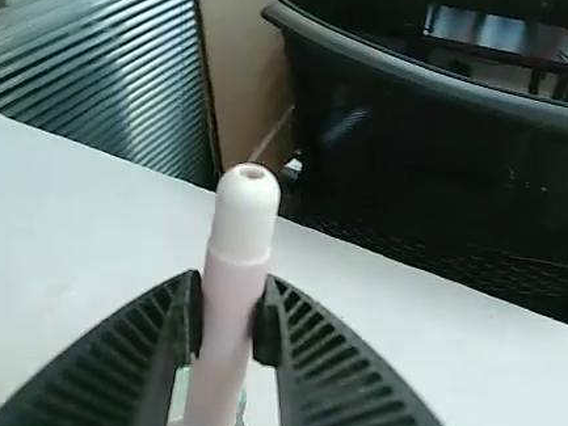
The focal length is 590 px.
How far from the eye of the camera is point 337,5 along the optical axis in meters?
1.867

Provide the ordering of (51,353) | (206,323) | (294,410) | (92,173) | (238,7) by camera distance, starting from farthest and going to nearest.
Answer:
(238,7)
(92,173)
(51,353)
(206,323)
(294,410)

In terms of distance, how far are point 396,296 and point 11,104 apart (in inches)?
27.82

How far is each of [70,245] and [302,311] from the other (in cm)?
53.2

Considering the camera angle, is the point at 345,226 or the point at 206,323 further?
the point at 345,226

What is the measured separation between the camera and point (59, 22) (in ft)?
3.263

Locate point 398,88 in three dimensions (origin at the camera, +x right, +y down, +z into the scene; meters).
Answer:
(0.129, -0.141, 0.673)

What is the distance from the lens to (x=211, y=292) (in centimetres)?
13.3

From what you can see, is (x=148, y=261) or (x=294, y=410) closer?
(x=294, y=410)

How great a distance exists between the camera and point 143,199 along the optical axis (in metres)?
0.673

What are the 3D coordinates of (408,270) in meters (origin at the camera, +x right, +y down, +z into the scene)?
(0.130, 0.060, 0.629)

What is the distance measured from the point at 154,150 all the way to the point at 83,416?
133.8cm

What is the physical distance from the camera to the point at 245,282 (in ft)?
0.429

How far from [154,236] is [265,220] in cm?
51.8

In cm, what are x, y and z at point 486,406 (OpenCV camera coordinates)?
(16.8, 16.2, 51.2)

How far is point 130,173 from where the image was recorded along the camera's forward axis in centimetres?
71.0

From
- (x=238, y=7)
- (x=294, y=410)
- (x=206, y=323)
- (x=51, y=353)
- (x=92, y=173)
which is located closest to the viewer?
(x=294, y=410)

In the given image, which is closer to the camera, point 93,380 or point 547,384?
point 93,380

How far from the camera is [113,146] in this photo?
1.227 m

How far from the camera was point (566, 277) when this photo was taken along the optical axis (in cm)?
78.8

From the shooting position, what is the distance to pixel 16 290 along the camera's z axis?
0.547 m

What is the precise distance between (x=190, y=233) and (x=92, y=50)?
0.616 metres

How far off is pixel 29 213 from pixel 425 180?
1.583 ft
